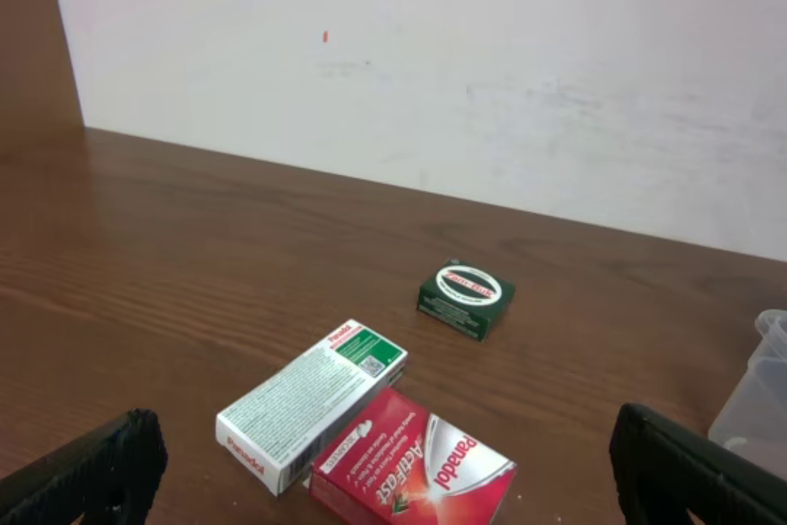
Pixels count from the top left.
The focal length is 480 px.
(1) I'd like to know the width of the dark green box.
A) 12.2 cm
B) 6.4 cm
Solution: B
